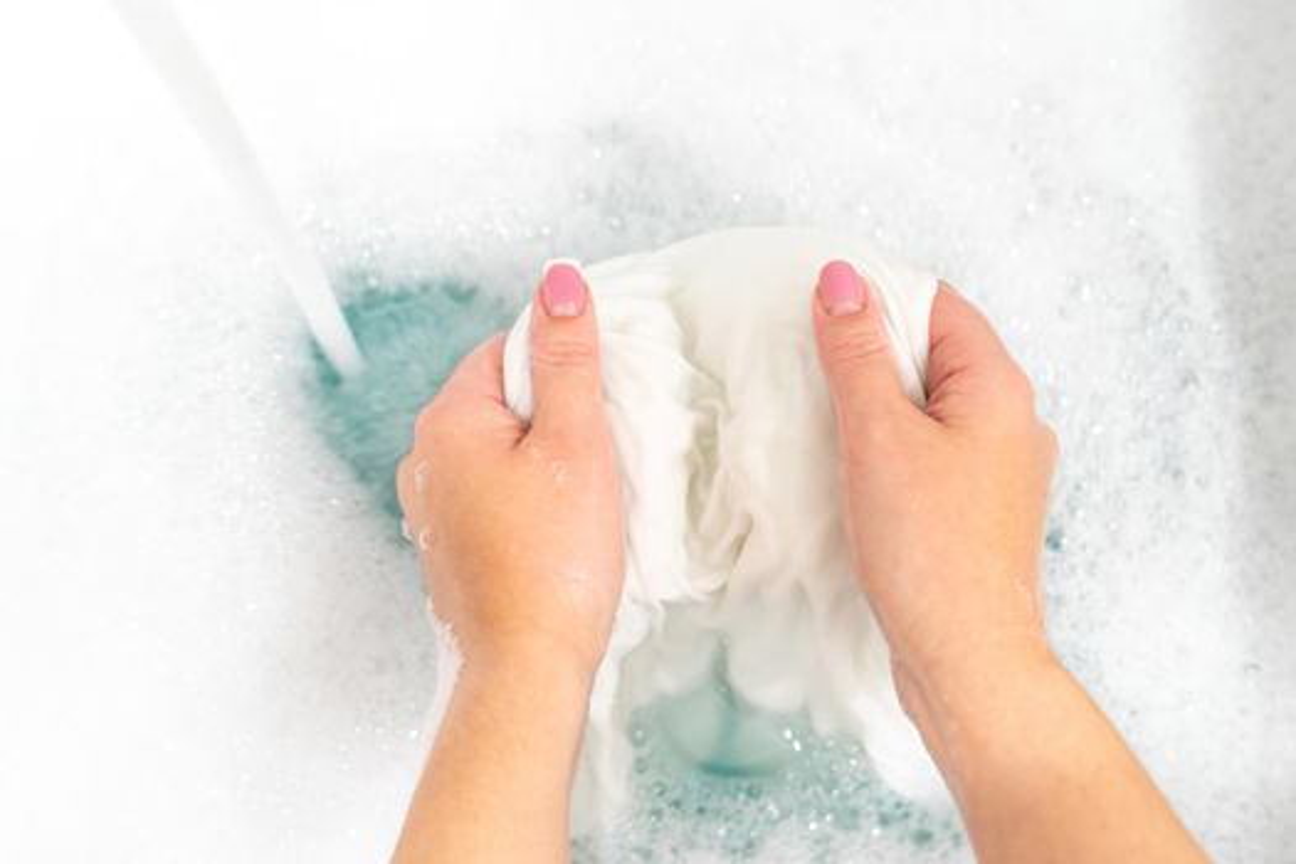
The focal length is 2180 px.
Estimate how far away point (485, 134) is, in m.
0.939
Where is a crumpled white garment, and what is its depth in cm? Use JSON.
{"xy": [736, 494], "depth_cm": 77.1}
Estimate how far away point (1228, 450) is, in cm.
91.1
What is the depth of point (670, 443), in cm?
77.1
